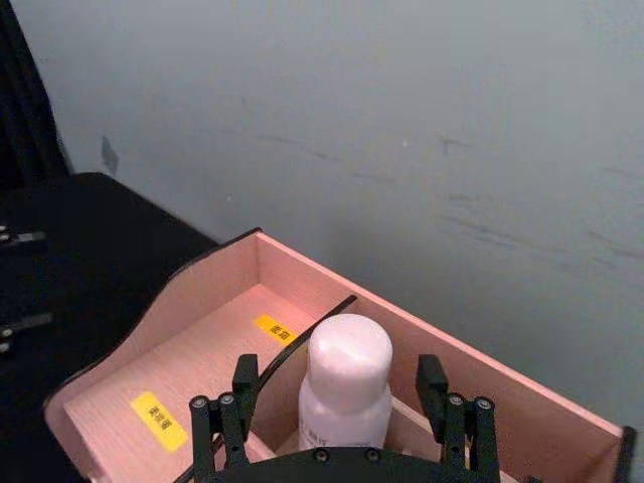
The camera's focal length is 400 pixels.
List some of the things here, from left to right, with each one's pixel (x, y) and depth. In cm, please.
1. pink wooden shelf box: [189, 342]; 30.3 cm
2. white plastic bottle: [345, 393]; 16.0 cm

